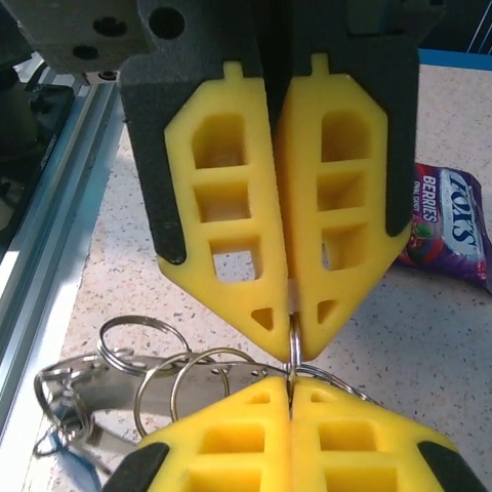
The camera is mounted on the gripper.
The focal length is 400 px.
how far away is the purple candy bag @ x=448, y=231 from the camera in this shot That's 31.2cm.
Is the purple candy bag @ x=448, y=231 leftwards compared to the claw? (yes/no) no
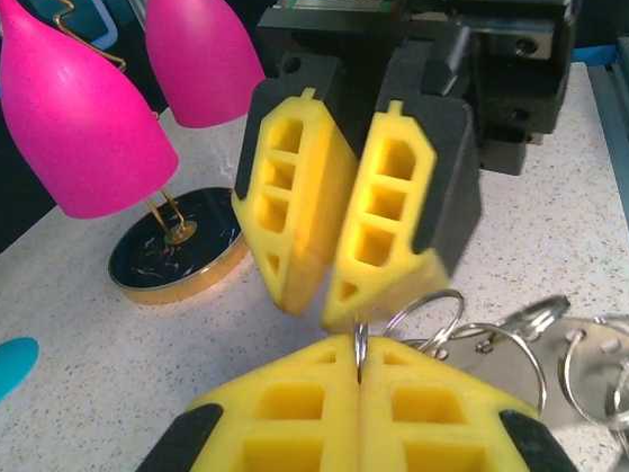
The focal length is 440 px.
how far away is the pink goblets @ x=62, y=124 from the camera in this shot That's 24.7cm.
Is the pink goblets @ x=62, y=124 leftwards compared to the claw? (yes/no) yes
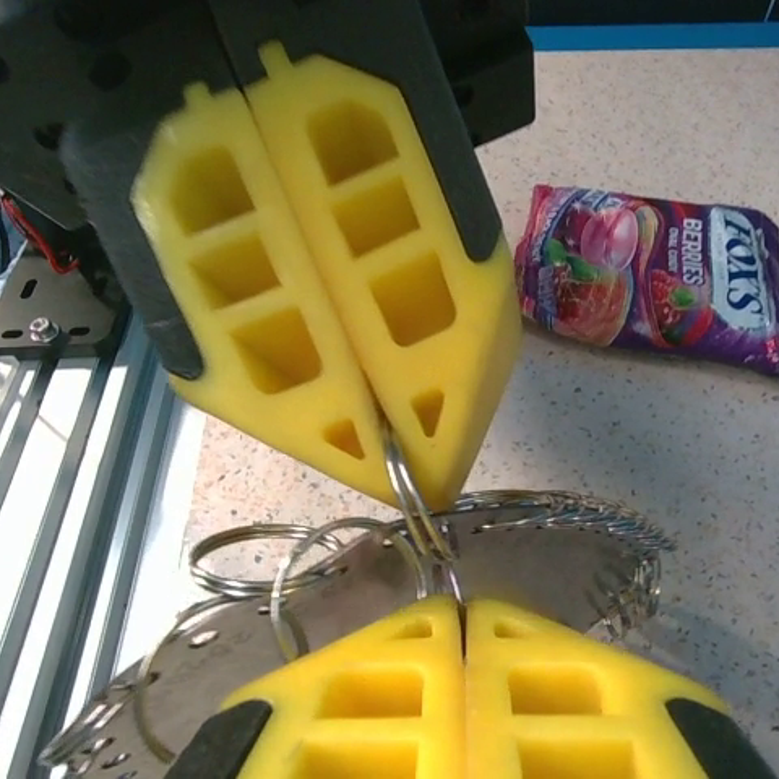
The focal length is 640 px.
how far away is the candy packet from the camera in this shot That's 34.4cm.
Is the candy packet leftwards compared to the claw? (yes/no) no
